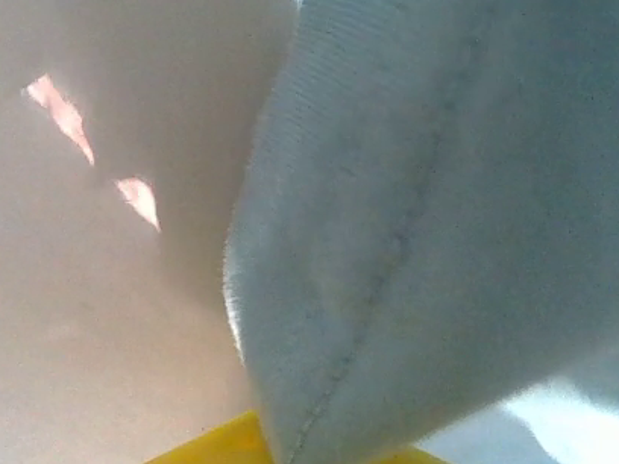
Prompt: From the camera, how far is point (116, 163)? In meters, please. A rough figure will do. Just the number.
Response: 0.08

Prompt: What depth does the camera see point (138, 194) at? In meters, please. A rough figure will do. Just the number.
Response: 0.08

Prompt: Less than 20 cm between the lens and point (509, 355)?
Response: yes

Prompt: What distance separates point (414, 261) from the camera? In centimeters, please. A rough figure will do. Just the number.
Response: 7

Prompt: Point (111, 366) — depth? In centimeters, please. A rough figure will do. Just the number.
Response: 10

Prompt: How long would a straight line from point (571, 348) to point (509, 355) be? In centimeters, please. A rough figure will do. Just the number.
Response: 1

